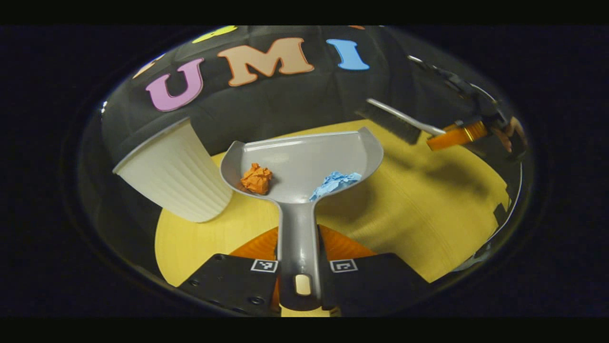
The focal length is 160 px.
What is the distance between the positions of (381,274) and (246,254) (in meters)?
0.083

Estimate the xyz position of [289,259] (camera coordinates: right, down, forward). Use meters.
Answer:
(-0.010, 0.071, 0.092)

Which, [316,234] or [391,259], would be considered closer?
[391,259]

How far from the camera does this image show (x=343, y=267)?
6.3 cm

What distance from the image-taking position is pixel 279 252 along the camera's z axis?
8.7 cm

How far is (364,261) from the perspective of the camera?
2.58 inches

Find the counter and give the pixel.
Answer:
(428, 209)

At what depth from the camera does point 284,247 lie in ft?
0.316

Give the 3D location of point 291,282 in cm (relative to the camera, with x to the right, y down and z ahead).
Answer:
(-0.9, 8.2, 7.4)

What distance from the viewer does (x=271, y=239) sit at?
10.5cm

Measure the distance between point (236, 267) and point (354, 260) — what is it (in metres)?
0.066

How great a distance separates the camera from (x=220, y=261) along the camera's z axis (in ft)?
0.207

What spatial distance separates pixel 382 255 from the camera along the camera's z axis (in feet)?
0.224

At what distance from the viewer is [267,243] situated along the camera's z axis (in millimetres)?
99

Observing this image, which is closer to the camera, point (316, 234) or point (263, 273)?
point (263, 273)

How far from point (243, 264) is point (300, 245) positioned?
0.051 meters

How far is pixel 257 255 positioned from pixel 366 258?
6.9 cm
